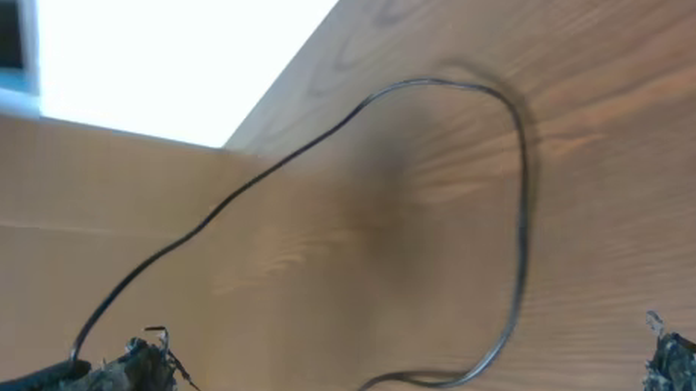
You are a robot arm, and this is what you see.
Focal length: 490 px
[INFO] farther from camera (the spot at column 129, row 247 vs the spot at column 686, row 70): the spot at column 129, row 247
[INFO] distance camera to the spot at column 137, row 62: 86.7 centimeters
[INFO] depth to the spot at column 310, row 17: 73.9 centimeters
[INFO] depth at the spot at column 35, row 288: 97.0 centimeters
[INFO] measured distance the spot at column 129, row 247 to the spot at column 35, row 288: 17.3 centimeters
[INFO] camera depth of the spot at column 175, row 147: 115.5 centimeters
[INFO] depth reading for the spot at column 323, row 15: 73.3 centimeters
